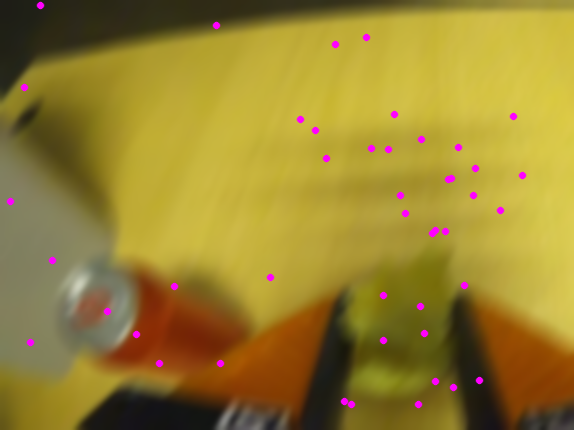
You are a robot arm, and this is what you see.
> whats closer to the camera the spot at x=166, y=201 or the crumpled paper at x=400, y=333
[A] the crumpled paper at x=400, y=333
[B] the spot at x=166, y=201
[A] the crumpled paper at x=400, y=333
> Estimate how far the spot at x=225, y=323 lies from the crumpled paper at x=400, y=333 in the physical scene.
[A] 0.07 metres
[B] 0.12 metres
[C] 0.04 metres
[B] 0.12 metres
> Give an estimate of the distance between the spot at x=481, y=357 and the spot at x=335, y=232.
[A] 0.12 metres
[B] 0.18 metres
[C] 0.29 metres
[B] 0.18 metres
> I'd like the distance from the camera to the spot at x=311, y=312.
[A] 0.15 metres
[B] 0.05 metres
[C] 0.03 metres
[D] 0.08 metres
[A] 0.15 metres
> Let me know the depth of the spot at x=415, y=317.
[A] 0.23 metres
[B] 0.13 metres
[B] 0.13 metres
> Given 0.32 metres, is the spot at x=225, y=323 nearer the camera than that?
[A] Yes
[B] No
[A] Yes
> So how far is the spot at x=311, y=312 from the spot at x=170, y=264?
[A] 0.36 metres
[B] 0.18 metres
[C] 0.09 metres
[B] 0.18 metres
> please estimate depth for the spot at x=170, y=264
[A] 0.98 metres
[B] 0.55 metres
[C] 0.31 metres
[C] 0.31 metres
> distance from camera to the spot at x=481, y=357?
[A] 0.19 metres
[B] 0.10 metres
[B] 0.10 metres
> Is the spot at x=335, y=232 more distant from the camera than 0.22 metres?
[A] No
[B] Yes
[B] Yes
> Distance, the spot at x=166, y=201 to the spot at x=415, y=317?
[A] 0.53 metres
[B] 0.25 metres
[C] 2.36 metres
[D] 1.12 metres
[B] 0.25 metres
